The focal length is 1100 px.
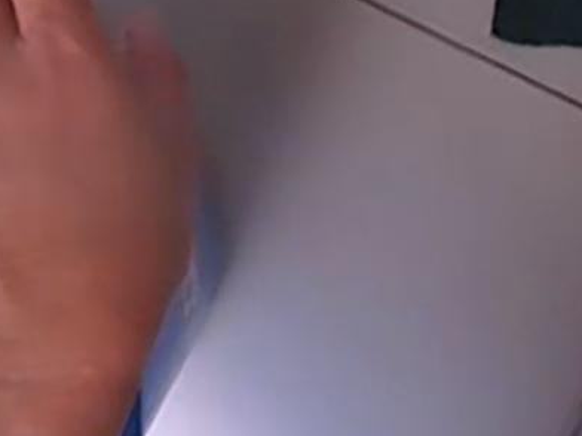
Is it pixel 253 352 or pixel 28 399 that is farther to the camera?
pixel 253 352

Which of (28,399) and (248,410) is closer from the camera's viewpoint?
(28,399)

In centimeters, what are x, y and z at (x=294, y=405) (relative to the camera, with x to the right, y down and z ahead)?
(0.3, 10.4, 61.5)

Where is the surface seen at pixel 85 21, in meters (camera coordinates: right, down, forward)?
(-0.053, -0.052, 0.296)

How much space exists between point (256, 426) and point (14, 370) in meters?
0.344

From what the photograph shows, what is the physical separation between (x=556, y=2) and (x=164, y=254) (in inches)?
11.89

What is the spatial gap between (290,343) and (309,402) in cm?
3.5

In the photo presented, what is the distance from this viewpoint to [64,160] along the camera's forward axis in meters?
0.288

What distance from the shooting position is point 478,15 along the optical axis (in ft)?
1.775

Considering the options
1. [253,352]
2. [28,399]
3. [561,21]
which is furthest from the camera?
[253,352]

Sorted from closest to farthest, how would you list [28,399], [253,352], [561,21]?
[28,399] < [561,21] < [253,352]

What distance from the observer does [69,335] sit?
28.5 centimetres

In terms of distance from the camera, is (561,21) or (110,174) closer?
(110,174)

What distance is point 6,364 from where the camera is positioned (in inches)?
11.27

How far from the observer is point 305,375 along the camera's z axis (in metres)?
0.612

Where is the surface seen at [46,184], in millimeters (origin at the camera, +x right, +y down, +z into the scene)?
(-61, -9, 288)

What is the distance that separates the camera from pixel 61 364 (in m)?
0.284

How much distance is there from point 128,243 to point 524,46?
306 mm

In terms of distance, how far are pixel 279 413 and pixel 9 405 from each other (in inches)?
13.52

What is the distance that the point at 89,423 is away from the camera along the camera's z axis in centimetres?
28.7

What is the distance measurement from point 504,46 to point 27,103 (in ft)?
1.025

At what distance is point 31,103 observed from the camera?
28.7cm

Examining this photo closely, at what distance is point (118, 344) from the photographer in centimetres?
28.9
